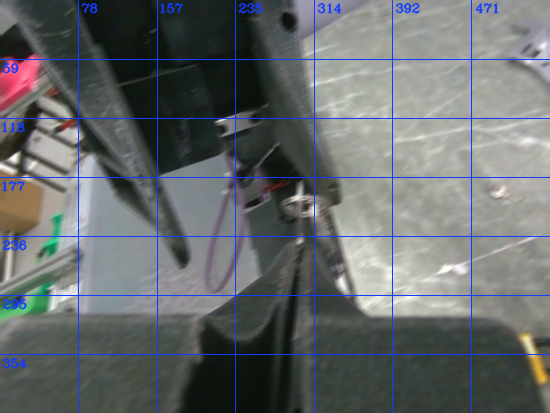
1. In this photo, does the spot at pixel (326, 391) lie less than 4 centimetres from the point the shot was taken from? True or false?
true
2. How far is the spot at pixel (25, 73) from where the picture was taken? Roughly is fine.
around 123 centimetres
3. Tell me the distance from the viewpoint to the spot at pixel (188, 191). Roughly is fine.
around 69 centimetres
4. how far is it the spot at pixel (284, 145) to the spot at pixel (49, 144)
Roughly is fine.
around 258 centimetres
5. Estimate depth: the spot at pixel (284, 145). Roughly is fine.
around 19 centimetres
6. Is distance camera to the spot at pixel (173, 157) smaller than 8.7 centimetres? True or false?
false
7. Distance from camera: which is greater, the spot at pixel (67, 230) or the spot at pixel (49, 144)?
the spot at pixel (49, 144)
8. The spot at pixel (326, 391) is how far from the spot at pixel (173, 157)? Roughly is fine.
around 19 centimetres
